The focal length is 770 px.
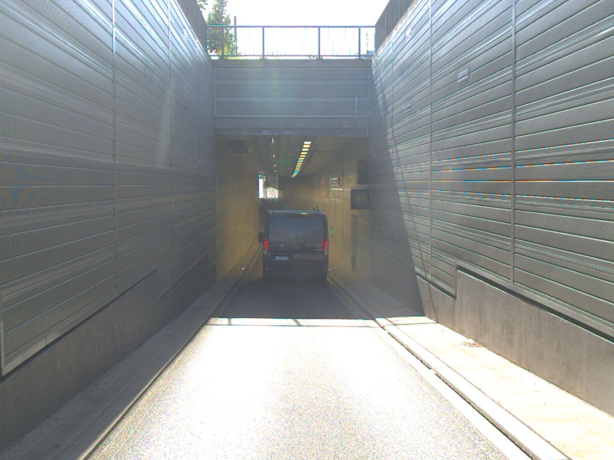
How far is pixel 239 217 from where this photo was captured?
3735 centimetres

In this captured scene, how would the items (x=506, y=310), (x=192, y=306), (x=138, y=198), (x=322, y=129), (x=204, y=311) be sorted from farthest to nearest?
(x=322, y=129) → (x=192, y=306) → (x=204, y=311) → (x=138, y=198) → (x=506, y=310)

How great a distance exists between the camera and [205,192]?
2038 cm

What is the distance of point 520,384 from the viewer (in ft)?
26.5

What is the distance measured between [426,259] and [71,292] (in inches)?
366

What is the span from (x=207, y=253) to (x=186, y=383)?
13.2m

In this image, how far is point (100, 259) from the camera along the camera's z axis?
842 centimetres

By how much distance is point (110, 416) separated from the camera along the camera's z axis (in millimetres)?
6403

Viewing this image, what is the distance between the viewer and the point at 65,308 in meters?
7.01

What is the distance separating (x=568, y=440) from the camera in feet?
19.6

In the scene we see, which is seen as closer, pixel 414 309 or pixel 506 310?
pixel 506 310

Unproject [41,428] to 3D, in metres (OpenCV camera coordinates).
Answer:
(-2.08, 1.49, 6.02)

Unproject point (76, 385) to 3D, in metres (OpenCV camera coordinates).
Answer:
(-2.19, 1.40, 7.29)

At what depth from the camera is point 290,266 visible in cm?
2310

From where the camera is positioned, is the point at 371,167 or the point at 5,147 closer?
the point at 5,147

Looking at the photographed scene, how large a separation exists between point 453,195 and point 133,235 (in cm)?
551

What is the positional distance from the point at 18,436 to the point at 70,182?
7.96 ft

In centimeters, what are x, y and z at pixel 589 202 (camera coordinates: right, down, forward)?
(265, -24, 731)

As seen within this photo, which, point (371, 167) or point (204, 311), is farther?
point (371, 167)

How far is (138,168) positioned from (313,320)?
16.2 feet

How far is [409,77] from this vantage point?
56.3 ft

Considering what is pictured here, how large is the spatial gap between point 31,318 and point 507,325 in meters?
6.23

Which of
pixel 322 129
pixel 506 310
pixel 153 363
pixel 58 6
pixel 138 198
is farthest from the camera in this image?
pixel 322 129
